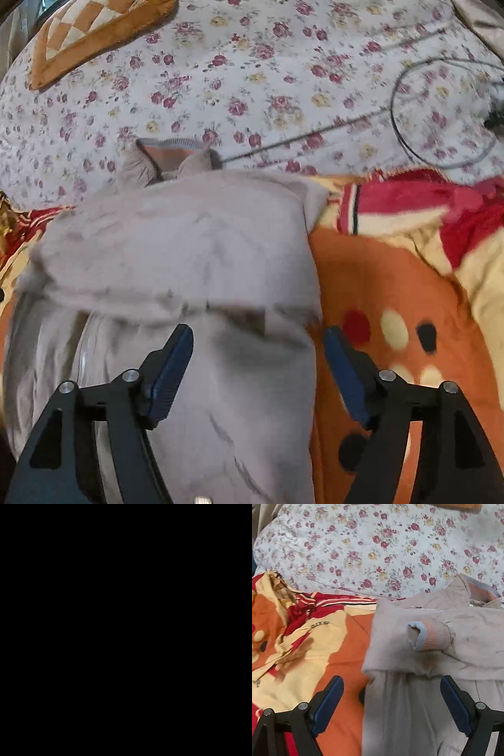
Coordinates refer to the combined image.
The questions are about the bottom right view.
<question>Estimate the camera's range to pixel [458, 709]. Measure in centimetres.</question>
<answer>6.6 centimeters</answer>
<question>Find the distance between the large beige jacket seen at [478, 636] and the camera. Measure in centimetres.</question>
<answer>18.5 centimeters</answer>
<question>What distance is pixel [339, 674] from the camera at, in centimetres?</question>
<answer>21.4 centimeters</answer>
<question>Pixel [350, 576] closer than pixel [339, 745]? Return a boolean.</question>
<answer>false</answer>
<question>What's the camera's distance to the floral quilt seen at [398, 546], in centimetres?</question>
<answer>32.7 centimeters</answer>
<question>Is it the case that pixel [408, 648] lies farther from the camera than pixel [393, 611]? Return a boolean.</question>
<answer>false</answer>
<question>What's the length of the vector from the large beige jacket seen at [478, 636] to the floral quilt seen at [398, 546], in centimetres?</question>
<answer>29.3 centimeters</answer>
